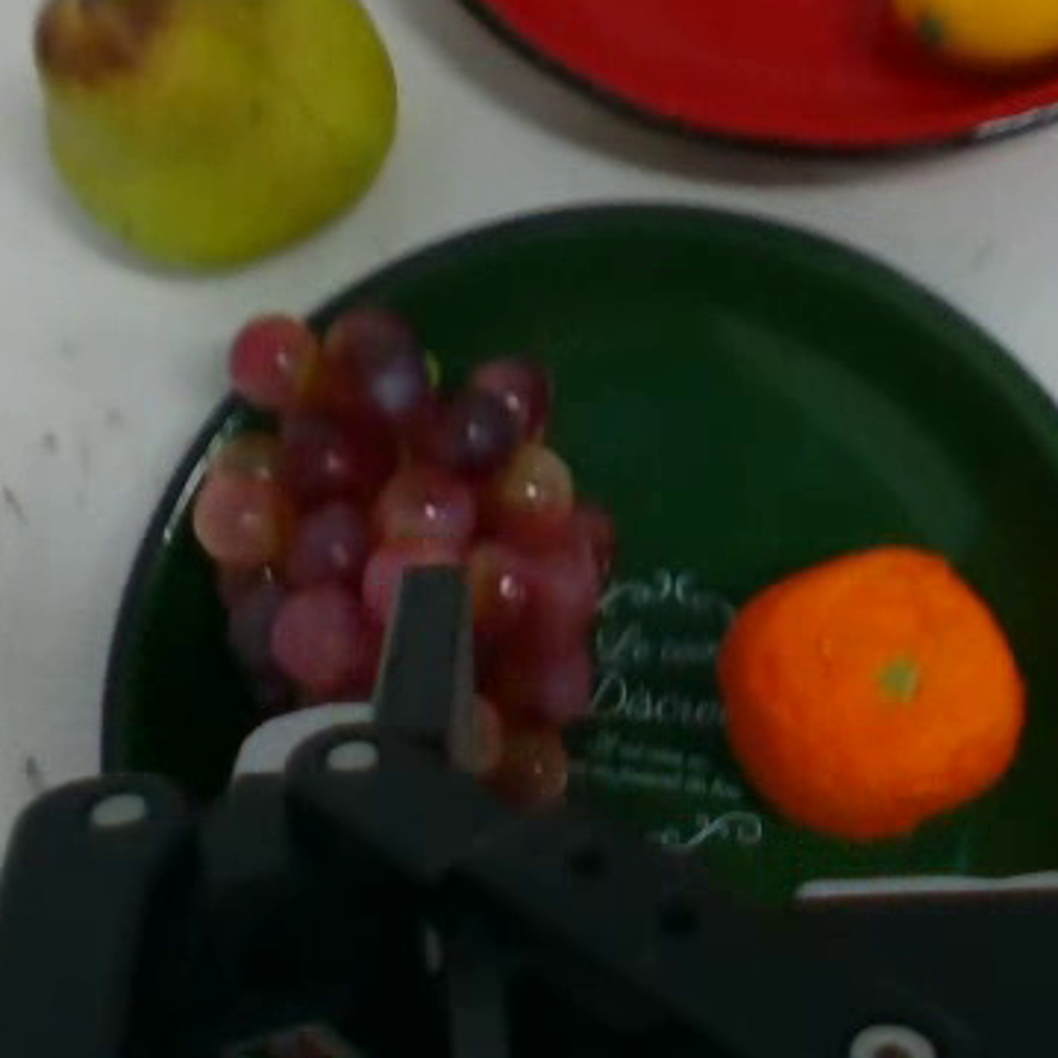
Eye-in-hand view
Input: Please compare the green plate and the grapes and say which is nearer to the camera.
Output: grapes
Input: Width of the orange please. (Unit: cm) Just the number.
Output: 6.1
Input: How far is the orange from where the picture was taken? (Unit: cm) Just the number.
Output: 34.8
